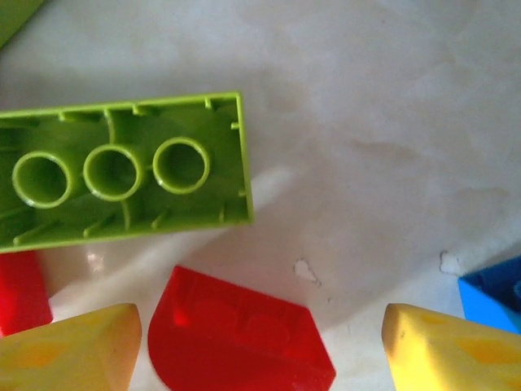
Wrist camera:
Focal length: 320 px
- Vertically, in the tool's frame, how far is it from the tool tip's line to the lime lego at (123, 171), in inches? Reply in plain English.
- That's 1.6 inches up, gripper frame.
- how far do the fingers have to go forward to get to the blue lego at (492, 297)
Use inches. Reply in plain English.
- That'd be 0.3 inches.
- To grab the lime lego at (123, 171), do I steer left or right? Reply in plain English.
- Pretty sure it's left.
- If we only count the gripper's forward direction, how far is the lime lego at (123, 171) from the fingertips, in inches? Reply in plain English.
- 0.7 inches along the approach axis.
- Please estimate the fingertips' distance from the red lego at (245, 346). Use inches. Reply in plain English.
- The fingertips are 0.6 inches from the red lego at (245, 346).
- do i go right to grab the blue lego at (492, 297)? (Y/N)
- Y.
